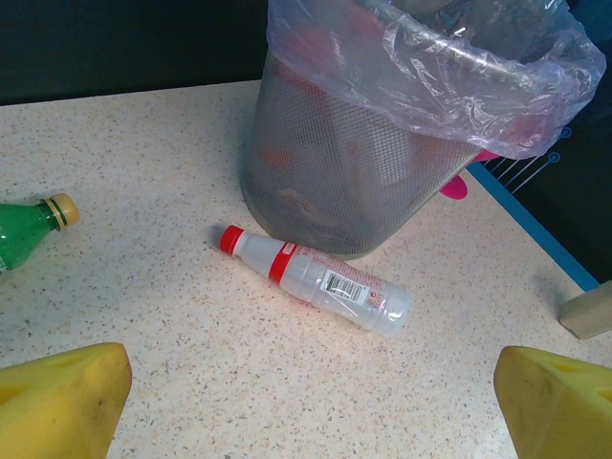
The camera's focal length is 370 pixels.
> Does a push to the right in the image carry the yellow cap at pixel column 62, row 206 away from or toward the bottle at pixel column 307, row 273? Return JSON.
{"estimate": "toward"}
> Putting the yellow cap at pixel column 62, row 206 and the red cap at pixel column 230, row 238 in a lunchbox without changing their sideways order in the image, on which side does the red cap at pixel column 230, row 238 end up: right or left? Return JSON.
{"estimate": "right"}
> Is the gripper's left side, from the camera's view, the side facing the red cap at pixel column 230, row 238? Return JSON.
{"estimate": "yes"}
